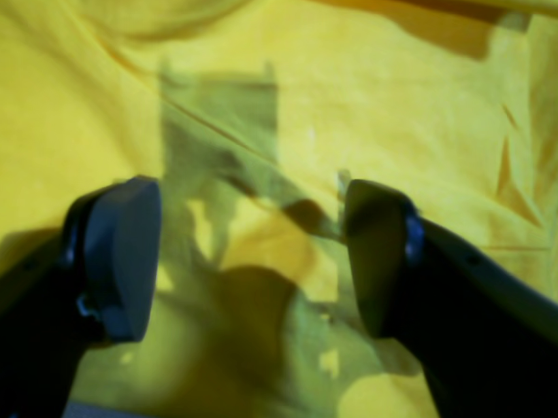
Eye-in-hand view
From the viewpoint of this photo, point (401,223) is 3in away.
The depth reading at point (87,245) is 3in.
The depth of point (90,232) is 3in.
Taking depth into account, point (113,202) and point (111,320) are 1in apart.
